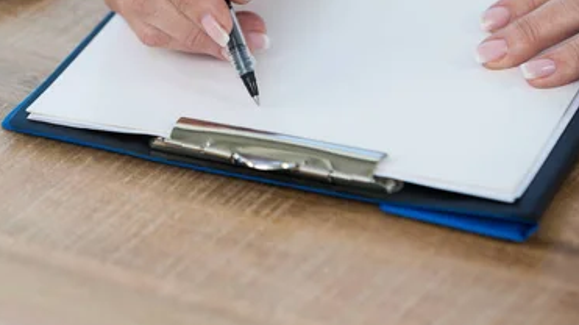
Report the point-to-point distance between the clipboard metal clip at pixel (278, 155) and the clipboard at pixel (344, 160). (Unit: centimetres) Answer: 2.8 cm
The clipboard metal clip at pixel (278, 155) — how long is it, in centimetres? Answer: 10.6 cm
